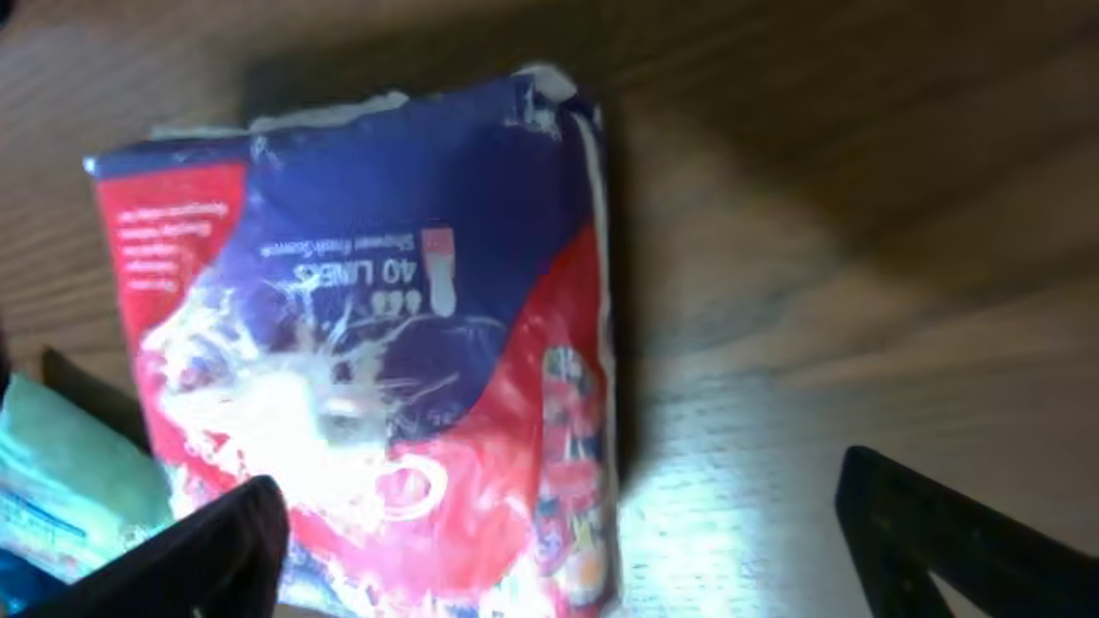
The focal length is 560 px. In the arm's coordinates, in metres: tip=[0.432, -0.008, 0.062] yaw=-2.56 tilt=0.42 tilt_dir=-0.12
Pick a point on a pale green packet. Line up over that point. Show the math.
Pale green packet: pixel (81, 483)
Going straight down, the gripper lands at: (587, 445)
Error right in the image ≈ -0.196 m
Error up in the image ≈ -0.048 m
Image right, in the arm's axes = (cos(yaw), sin(yaw)) = (cos(-2.56), sin(-2.56)) = (-0.836, -0.549)
Image up, in the arm's axes = (-sin(yaw), cos(yaw)) = (0.549, -0.836)
Move = error right × image right + error up × image up = -0.196 × (-0.836, -0.549) + (-0.048) × (0.549, -0.836) = (0.138, 0.148) m
Goal = tip + move = (0.432, -0.008) + (0.138, 0.148) = (0.570, 0.140) m
Distance to move = √(0.138² + 0.148²) = 0.202 m
Already lined up (within 0.02 m)? 0.202 ≥ 0.02, so no
